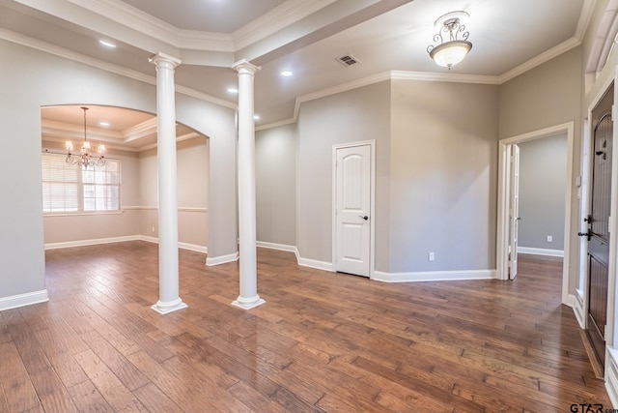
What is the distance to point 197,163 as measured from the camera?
21.1 feet

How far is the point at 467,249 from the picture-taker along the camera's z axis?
13.8ft

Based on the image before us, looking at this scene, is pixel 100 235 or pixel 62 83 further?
pixel 100 235

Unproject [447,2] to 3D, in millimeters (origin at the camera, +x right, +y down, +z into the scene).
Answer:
(1277, -1877, 2537)

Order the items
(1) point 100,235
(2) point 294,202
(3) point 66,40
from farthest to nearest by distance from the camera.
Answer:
(1) point 100,235
(2) point 294,202
(3) point 66,40

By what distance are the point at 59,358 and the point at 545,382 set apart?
3573 mm

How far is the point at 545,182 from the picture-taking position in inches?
230

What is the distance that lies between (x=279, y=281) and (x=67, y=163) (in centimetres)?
675

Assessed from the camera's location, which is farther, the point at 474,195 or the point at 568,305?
the point at 474,195

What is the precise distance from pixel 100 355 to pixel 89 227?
21.8ft

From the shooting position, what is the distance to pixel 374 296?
3.51 m

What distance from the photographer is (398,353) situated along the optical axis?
2.22 metres

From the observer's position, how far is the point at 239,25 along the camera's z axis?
3.06 meters

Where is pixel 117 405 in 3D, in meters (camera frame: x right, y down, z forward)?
(-1.16, 1.20, 1.67)

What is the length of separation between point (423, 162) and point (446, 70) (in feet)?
4.27

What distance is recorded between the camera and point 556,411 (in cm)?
162

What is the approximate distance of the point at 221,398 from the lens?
1732mm

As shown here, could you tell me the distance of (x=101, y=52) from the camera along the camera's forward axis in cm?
328

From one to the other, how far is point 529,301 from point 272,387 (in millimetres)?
3253

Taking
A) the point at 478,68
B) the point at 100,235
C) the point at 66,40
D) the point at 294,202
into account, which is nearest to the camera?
the point at 66,40

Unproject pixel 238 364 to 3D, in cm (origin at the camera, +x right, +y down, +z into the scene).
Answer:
(-54, 119, 209)

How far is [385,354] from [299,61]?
3.46 m

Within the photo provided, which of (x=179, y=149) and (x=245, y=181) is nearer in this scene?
(x=245, y=181)
